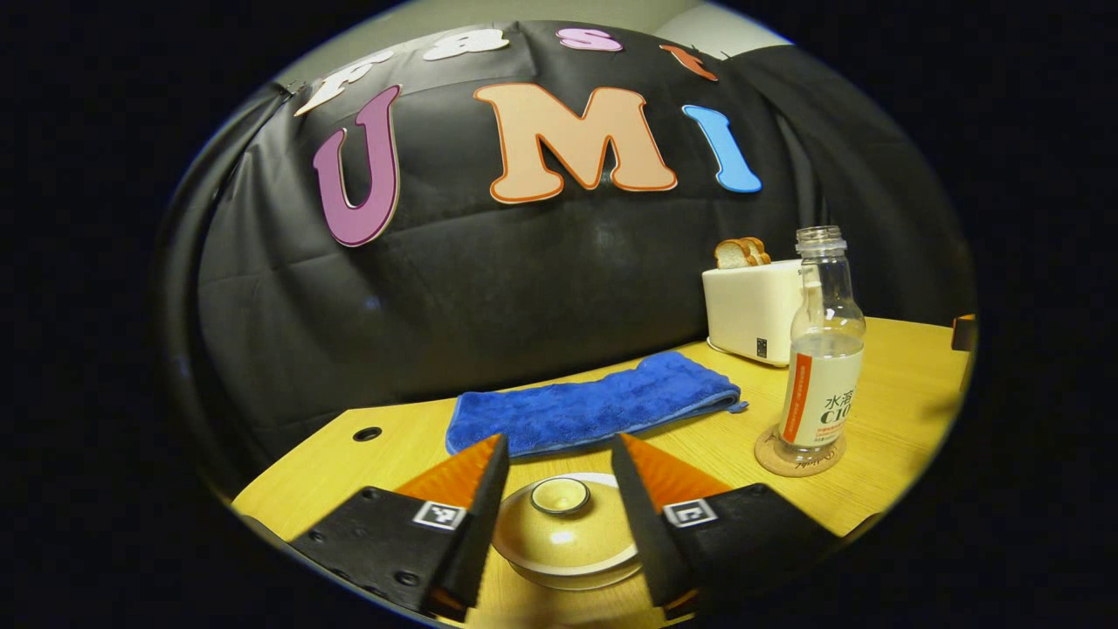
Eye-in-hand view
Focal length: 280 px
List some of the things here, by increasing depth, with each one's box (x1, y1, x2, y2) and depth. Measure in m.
- blue towel: [445, 352, 748, 457], 0.283 m
- white toaster: [702, 259, 803, 367], 0.326 m
- bread slice: [714, 237, 771, 269], 0.327 m
- colorful letter cutout: [474, 83, 677, 204], 0.347 m
- colorful letter cutout: [313, 85, 401, 246], 0.361 m
- colorful letter cutout: [682, 105, 762, 192], 0.421 m

